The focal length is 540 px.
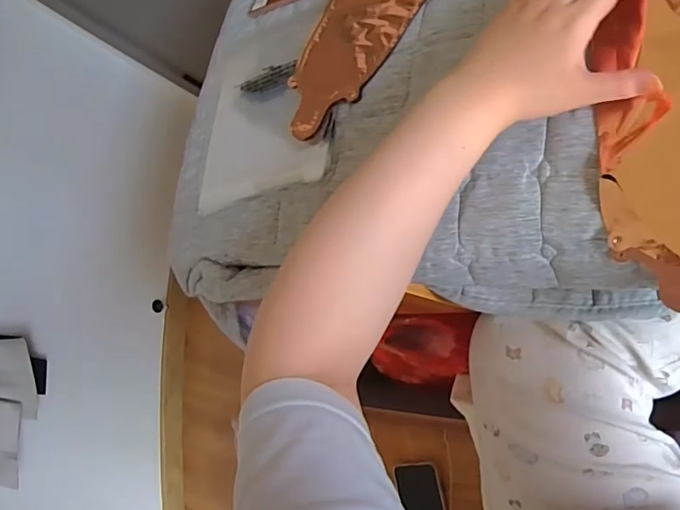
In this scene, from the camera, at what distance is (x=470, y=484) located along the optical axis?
708 mm

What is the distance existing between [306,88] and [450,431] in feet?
1.59

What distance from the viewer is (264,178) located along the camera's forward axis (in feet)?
1.77

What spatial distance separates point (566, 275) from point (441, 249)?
9.8 cm

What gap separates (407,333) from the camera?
0.75 m

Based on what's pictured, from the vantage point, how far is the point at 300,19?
1.899 ft

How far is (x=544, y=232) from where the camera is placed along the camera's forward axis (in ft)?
1.16

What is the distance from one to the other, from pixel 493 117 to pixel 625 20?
0.468 feet

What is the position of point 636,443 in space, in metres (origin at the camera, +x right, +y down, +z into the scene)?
(0.277, 0.192, 0.447)

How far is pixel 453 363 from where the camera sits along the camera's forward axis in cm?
65.0

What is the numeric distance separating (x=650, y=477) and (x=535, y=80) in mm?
393

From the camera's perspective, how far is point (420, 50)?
45.8 cm

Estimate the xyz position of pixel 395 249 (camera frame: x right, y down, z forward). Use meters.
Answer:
(0.037, -0.003, 0.357)

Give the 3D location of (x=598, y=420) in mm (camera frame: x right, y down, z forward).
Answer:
(233, 160, 446)

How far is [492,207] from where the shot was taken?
376mm

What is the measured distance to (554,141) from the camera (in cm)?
35.6
